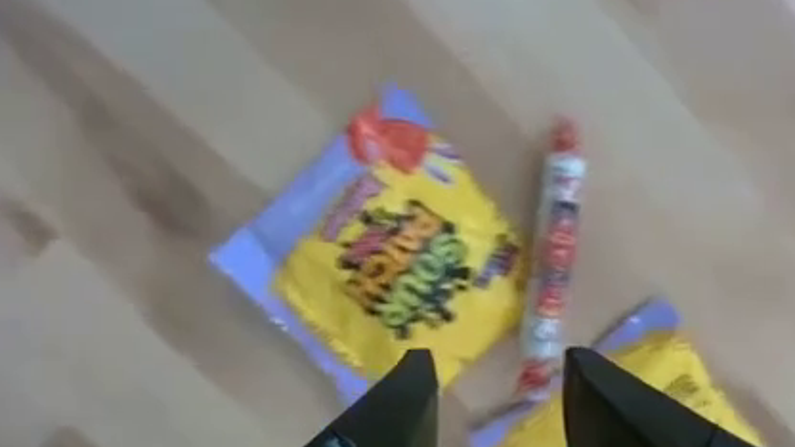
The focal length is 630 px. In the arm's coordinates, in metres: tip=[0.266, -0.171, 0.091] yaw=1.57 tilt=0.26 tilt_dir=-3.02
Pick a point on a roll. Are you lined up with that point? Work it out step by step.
Roll: at (553, 251)
Going straight down, the gripper lands at: (499, 309)
Error right in the image ~ 0.017 m
Error up in the image ~ 0.019 m
Image right, in the arm's axes = (cos(yaw), sin(yaw)) = (cos(1.57), sin(1.57)) = (0.001, 1.000)
Image up, in the arm's axes = (-sin(yaw), cos(yaw)) = (-1.000, 0.001)
Move = error right * image right + error up * image up = 0.017 * (0.001, 1.000) + 0.019 * (-1.000, 0.001) = (-0.019, 0.017) m
Target = tip + move = (0.266, -0.171) + (-0.019, 0.017) = (0.247, -0.154) m
Length of the move = sqrt((-0.019)**2 + 0.017**2) = 0.025 m
Lined up (within 0.02 m)? 0.025 >= 0.02, so no
